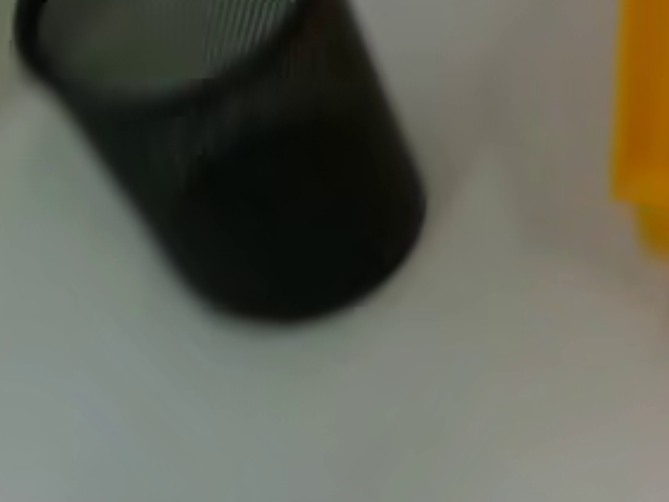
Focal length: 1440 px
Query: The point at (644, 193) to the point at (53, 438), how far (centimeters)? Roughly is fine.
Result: 18 cm
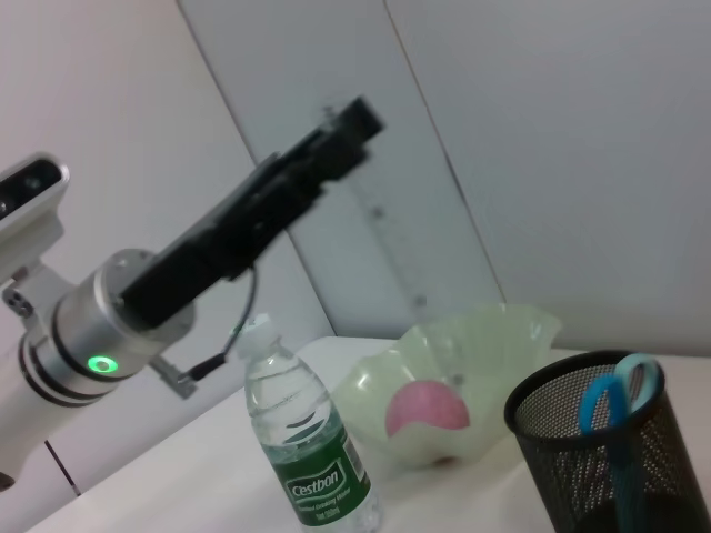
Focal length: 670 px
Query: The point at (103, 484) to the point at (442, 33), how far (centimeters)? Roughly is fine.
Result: 64 cm
